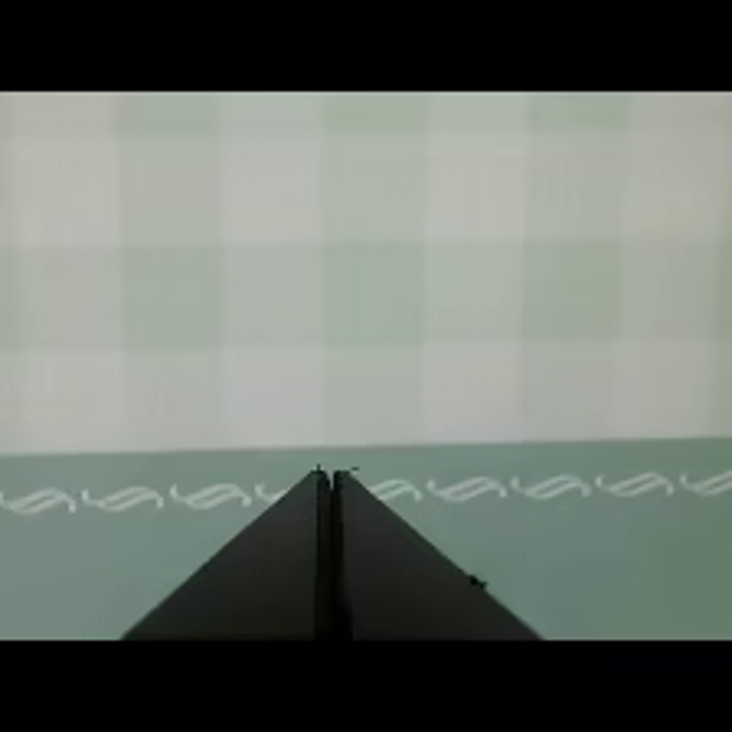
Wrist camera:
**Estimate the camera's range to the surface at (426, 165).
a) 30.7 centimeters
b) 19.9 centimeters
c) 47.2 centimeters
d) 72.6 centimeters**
a

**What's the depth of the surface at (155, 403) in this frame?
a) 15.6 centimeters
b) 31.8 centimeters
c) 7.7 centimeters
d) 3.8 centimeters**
b

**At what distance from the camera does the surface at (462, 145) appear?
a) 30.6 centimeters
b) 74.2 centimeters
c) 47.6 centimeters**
a

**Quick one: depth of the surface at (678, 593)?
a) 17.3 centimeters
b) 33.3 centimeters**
b

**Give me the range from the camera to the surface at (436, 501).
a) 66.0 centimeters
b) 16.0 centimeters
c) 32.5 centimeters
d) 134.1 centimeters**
c

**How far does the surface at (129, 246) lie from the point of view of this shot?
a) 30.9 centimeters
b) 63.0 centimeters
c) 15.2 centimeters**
a

